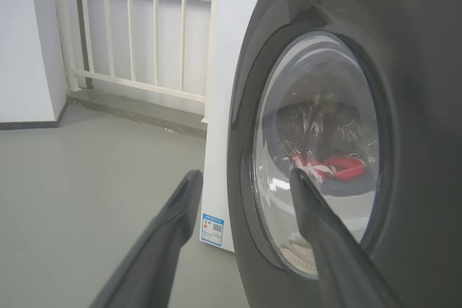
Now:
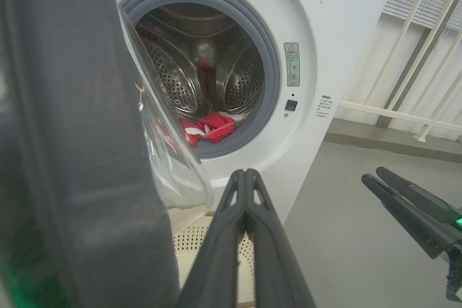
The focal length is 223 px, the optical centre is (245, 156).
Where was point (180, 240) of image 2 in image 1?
hidden
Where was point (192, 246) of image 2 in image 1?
hidden
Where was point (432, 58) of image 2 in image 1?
out of view
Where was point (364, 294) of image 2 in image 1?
out of view
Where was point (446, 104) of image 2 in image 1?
out of view
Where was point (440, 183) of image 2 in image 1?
out of view
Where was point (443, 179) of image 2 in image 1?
out of view
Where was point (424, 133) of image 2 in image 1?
out of view
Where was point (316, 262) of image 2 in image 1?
out of view
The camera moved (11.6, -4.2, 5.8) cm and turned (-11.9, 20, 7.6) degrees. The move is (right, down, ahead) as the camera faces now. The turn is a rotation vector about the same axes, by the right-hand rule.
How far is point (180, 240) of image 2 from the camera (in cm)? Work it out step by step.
Match in image 1: hidden, so can't triangulate
Depth ≈ 61.8 cm
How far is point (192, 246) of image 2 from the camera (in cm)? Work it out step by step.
Match in image 1: hidden, so can't triangulate
Depth ≈ 63.8 cm
